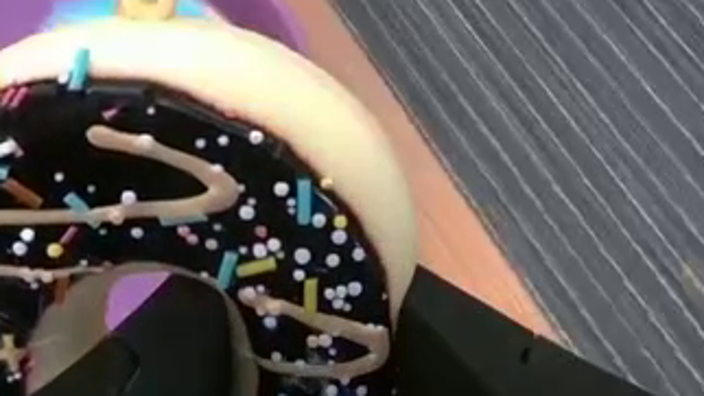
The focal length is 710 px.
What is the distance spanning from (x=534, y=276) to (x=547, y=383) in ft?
0.485

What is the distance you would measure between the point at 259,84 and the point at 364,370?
0.035 metres

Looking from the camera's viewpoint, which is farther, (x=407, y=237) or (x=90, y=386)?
(x=407, y=237)

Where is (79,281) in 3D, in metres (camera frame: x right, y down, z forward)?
(-0.032, 0.010, 0.080)

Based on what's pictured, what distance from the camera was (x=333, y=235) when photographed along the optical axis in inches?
3.13

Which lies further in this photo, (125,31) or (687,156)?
(687,156)

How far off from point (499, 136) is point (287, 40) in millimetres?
70

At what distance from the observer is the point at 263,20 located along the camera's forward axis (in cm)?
21.7

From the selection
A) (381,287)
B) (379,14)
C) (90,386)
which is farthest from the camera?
(379,14)

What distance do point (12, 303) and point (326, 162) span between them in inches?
1.59

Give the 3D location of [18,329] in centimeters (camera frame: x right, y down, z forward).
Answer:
(-4.0, 1.6, 8.0)

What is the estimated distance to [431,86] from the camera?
0.226 meters

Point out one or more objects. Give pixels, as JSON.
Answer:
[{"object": "brown-and-cream donut", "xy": [141, 278]}]

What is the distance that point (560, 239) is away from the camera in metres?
0.214

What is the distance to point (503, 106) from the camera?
22.1 centimetres

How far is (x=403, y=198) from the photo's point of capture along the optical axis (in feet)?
0.296

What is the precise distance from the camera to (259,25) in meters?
0.219

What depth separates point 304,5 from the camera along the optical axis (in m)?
0.238
